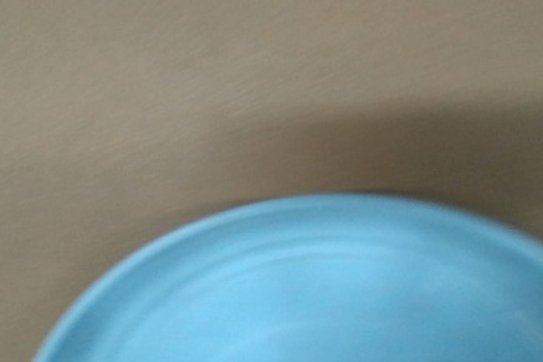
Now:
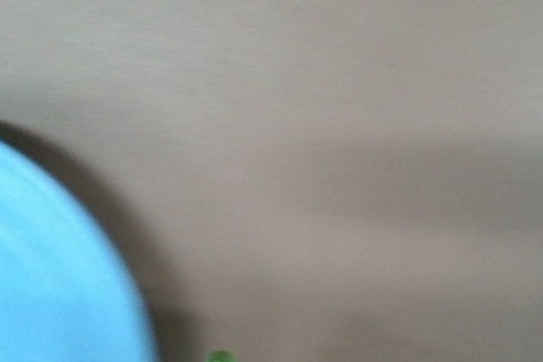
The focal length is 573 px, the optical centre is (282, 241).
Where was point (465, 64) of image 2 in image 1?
out of view
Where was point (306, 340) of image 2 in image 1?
out of view
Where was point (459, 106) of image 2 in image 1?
out of view
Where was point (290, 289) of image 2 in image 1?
out of view
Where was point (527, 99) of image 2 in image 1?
out of view
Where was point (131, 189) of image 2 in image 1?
out of view
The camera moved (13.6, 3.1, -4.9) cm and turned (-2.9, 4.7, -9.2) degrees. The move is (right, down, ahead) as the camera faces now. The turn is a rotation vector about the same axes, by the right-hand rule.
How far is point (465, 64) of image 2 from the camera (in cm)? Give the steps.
Same point in image 1: out of view, so can't triangulate
Depth by eye ~ 20.1 cm
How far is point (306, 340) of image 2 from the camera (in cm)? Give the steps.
Same point in image 1: out of view, so can't triangulate
Depth by eye ~ 22.8 cm
